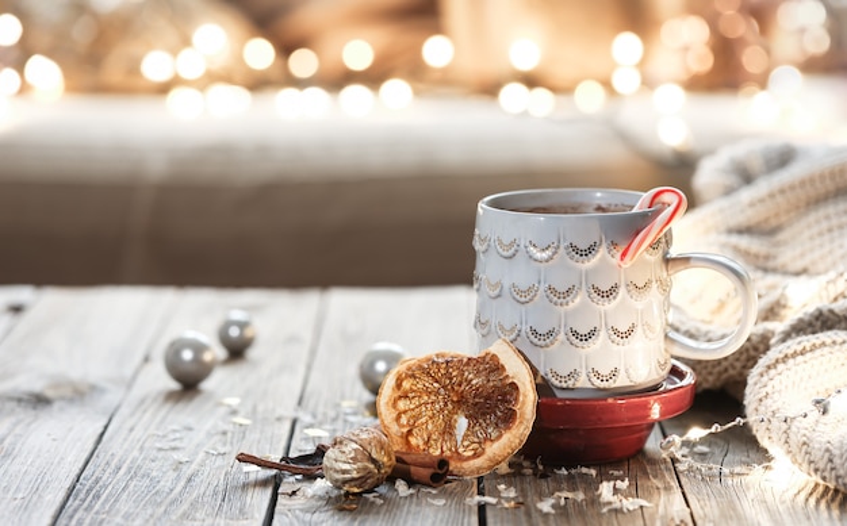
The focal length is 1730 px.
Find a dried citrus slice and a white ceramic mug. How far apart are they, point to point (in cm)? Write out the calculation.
Dried citrus slice: at (460, 407), depth ≈ 71.5 cm
White ceramic mug: at (587, 290), depth ≈ 71.4 cm
Difference in the image plane ≈ 7.2 cm
Depth difference = 71.5 - 71.4 = 0.1 cm
Total distance = √(difference in the image plane² + depth difference²) = √(7.2² + 0.1²) = 7.2 cm
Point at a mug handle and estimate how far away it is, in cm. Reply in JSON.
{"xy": [743, 292], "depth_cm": 72.6}
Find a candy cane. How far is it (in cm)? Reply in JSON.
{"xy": [658, 223], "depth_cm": 70.5}
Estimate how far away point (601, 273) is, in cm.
71.2
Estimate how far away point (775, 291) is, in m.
0.828
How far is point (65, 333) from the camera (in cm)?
97.1
